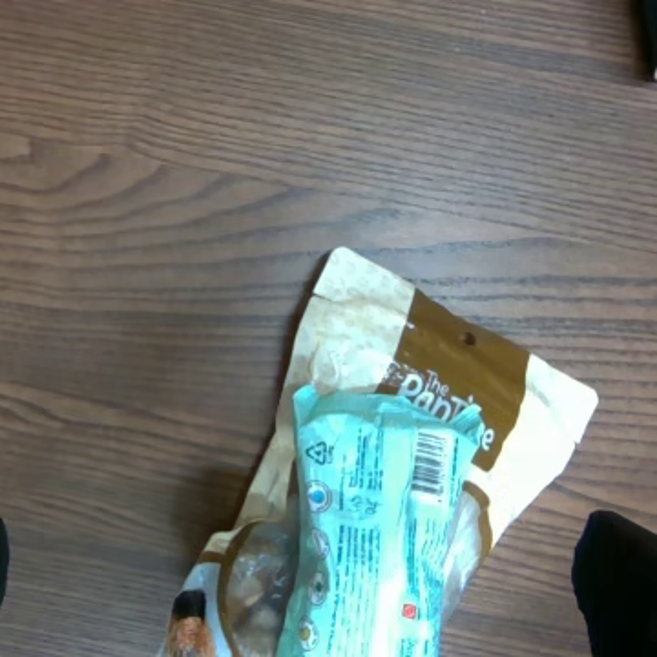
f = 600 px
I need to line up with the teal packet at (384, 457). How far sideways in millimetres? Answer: The off-center distance of the teal packet at (384, 457) from the gripper centerline is 43 mm right.
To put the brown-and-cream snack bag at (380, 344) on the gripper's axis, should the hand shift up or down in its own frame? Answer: For pointing at the brown-and-cream snack bag at (380, 344), the required vertical shift in the end effector's frame is down.
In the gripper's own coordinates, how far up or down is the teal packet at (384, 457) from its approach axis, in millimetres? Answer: In the gripper's own frame, the vertical correction needed to align with the teal packet at (384, 457) is 82 mm down.
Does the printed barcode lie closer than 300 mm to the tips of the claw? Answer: yes
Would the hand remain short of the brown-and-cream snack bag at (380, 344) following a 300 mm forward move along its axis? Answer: no
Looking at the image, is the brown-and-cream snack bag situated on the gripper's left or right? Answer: The brown-and-cream snack bag lies to the gripper's right.
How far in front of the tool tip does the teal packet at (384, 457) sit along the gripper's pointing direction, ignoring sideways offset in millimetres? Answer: The fingertips would draw level with the teal packet at (384, 457) after a forward move of 125 mm.
